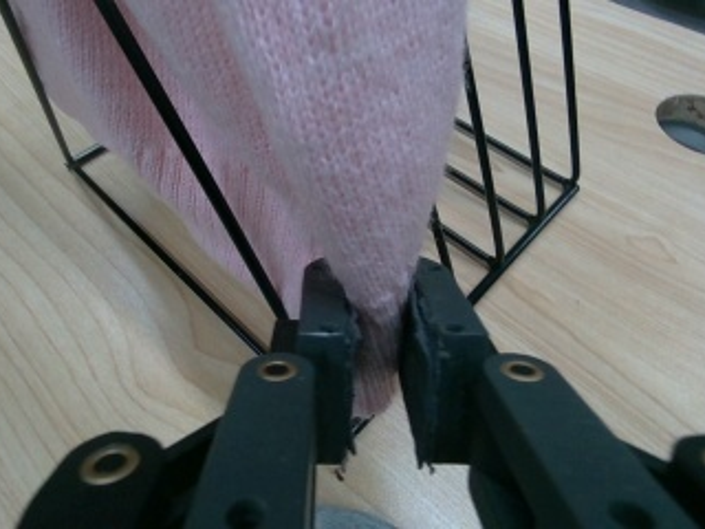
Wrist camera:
What's the range from the camera to pixel (89, 29) (m)? Maybe 0.119 meters.
What's the distance to pixel (115, 109) from the camera position (m)? Around 0.126 meters.
Please report the distance between the lens and pixel (289, 472). Report lengths in m. About 0.051 meters from the camera.
need distance pixel (375, 38) to pixel (311, 384)
Report lengths in m. Around 0.048 meters, point to point.
Pixel (327, 60) closer than pixel (613, 384)? Yes.
